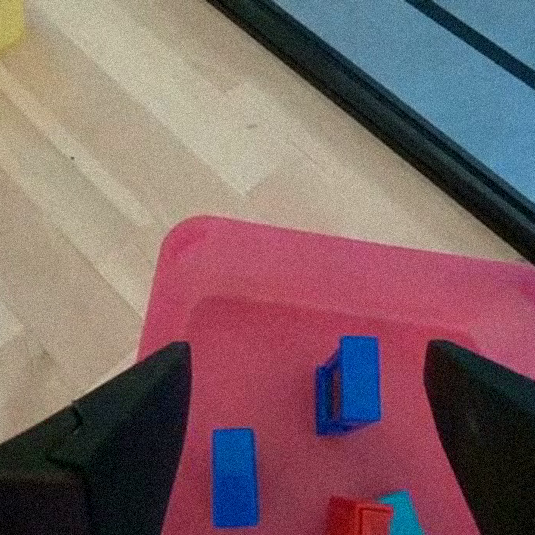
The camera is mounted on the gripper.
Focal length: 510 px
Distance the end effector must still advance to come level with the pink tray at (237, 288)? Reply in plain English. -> About 0.167 meters.
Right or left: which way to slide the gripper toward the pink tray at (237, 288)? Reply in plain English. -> Left, no doubt.
